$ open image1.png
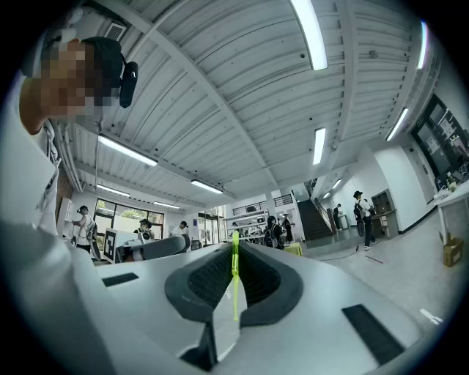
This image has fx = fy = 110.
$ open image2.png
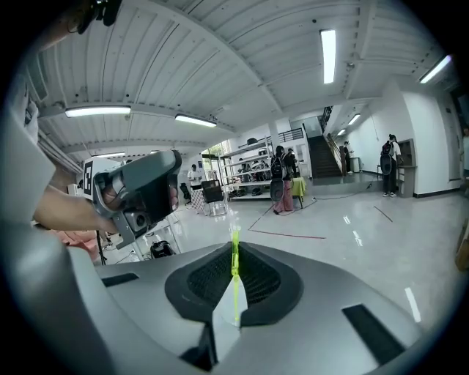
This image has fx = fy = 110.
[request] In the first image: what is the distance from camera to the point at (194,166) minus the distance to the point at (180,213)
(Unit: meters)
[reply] -3.20 m
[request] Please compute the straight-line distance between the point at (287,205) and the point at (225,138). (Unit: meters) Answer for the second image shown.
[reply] 3.76 m
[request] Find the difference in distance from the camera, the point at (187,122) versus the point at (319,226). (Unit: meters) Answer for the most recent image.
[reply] 1.49 m
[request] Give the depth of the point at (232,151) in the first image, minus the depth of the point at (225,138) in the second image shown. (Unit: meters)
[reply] -2.08 m
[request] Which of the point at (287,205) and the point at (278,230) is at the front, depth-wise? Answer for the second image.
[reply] the point at (278,230)
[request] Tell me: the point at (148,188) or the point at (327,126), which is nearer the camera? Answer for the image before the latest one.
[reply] the point at (327,126)
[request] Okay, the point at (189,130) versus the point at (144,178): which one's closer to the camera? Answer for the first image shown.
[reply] the point at (189,130)
